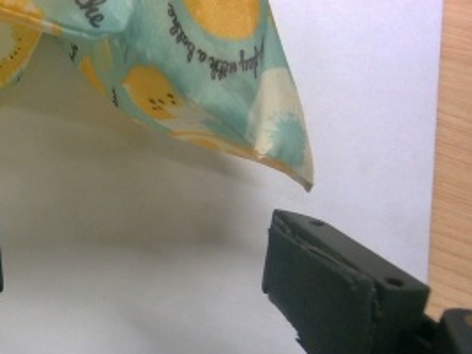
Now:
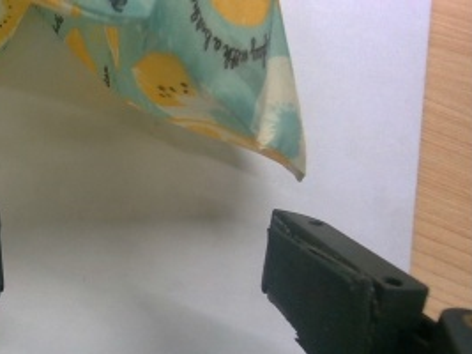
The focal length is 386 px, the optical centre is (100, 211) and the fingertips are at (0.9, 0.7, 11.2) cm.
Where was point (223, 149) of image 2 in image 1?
[227, 162]
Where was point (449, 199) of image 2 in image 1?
[470, 213]
